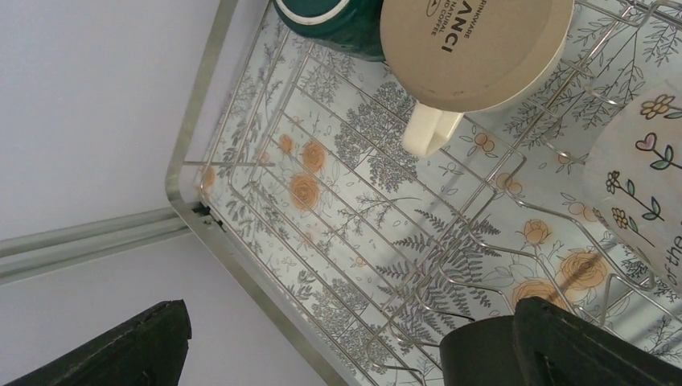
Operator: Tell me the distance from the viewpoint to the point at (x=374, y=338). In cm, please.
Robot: Approx. 34.8 centimeters
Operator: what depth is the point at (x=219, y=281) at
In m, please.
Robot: Approx. 0.445 meters
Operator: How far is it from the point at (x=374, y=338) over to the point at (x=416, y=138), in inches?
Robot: Approx. 8.9 inches
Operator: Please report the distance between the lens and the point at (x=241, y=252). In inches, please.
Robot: Approx. 17.6 inches
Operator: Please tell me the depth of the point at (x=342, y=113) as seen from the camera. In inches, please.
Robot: Approx. 13.2 inches
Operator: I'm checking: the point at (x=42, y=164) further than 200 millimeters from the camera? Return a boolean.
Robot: True
